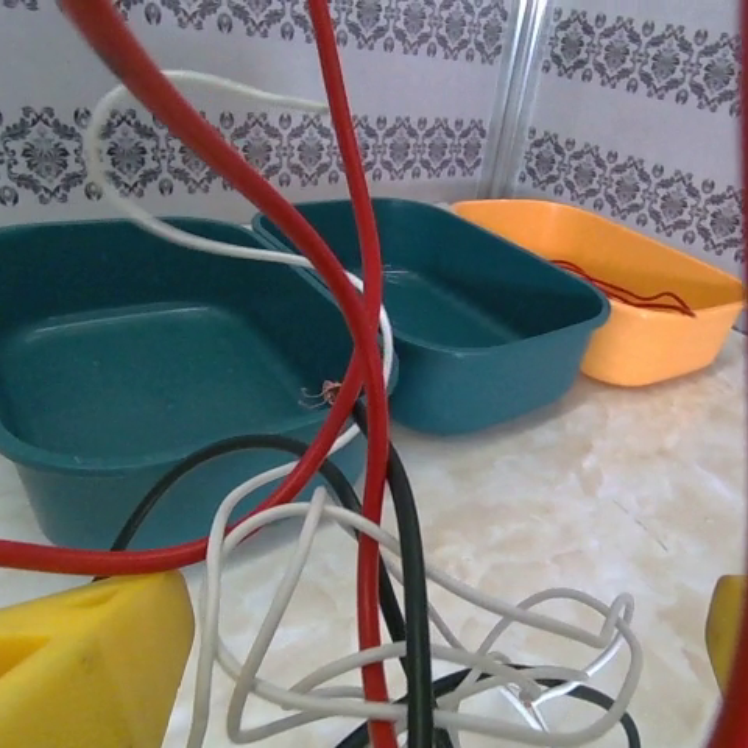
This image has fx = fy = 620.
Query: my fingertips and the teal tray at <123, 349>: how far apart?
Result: 13.4 in
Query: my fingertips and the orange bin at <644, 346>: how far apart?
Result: 13.5 in
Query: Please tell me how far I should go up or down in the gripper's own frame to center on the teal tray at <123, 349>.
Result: down 2.9 in
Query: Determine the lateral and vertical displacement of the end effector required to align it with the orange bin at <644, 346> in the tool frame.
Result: right 5.1 in; down 3.4 in
